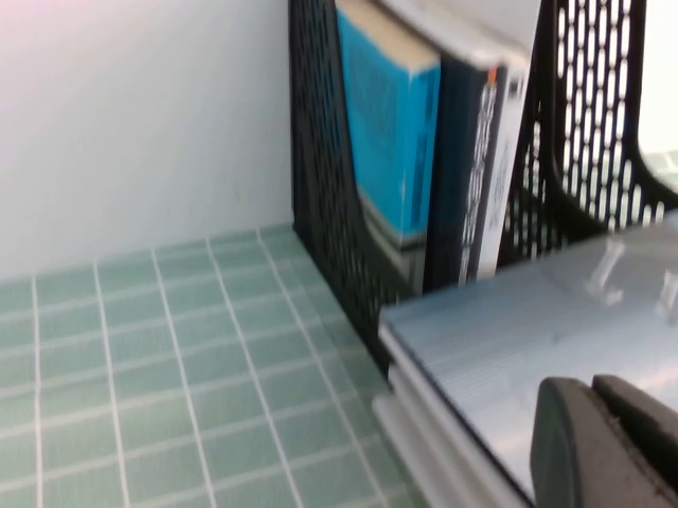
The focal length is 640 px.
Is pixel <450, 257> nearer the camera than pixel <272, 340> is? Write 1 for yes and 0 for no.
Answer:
1
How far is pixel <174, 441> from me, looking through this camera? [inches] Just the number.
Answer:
15.6
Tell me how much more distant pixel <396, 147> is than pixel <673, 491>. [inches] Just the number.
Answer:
10.9
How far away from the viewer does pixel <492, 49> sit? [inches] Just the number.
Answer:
12.3
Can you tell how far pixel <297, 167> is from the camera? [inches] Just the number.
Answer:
20.9
